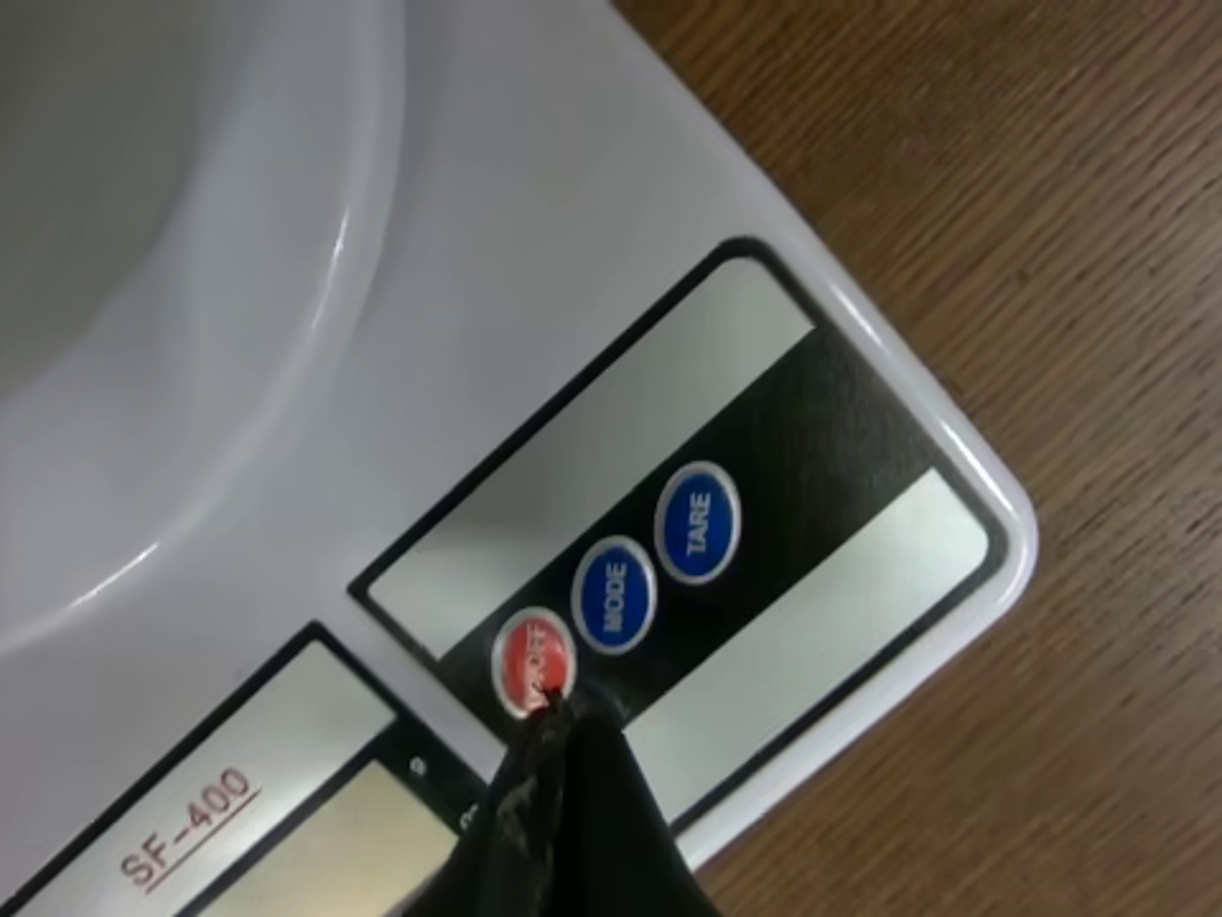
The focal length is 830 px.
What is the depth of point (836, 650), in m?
0.110
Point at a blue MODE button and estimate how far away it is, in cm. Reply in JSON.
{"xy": [701, 518], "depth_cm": 10.7}
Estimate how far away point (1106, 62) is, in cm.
11.7
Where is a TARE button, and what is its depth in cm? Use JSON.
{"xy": [617, 594], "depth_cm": 10.8}
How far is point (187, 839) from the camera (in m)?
0.113
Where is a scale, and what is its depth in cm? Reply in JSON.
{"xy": [474, 419], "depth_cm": 10.5}
